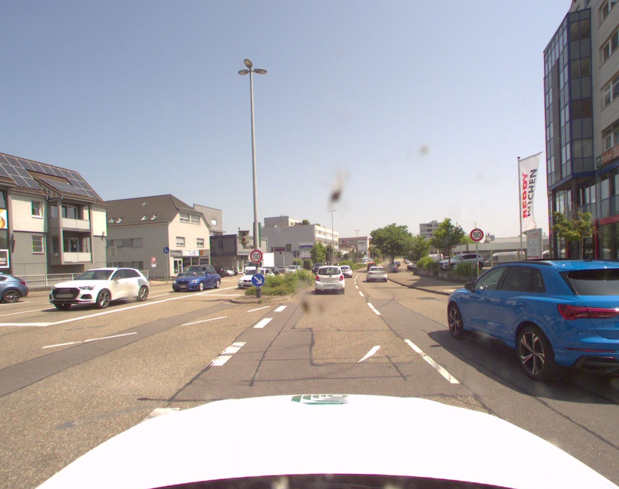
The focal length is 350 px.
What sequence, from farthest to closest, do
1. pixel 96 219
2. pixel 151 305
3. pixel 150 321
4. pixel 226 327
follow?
pixel 96 219
pixel 151 305
pixel 150 321
pixel 226 327

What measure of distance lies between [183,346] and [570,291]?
6256 millimetres

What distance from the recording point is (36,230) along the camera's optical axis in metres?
31.0

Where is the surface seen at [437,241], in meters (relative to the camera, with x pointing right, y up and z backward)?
(11.27, 0.23, -30.31)

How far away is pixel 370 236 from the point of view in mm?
72571

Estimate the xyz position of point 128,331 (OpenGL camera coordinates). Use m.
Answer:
(-4.43, -2.11, -8.49)

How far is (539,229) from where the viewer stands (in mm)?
16543

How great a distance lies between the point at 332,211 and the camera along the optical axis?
5804 cm

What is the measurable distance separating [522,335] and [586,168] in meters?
29.4

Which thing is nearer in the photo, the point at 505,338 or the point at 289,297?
the point at 505,338

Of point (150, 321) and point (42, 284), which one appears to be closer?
point (150, 321)

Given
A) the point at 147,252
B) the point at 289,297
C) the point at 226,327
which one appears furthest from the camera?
the point at 147,252

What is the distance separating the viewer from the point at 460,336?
6.91m

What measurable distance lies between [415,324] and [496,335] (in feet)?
11.6

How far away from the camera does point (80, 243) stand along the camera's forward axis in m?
34.8

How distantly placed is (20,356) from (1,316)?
25.4 feet

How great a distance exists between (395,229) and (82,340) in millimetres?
61557

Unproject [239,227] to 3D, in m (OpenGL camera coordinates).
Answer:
(-3.08, 0.70, -15.37)

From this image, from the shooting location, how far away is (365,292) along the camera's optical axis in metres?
19.6

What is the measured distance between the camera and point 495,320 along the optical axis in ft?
18.0

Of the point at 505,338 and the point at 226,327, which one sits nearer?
the point at 505,338

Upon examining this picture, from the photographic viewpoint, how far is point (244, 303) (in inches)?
585

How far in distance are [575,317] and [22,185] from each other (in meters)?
38.8
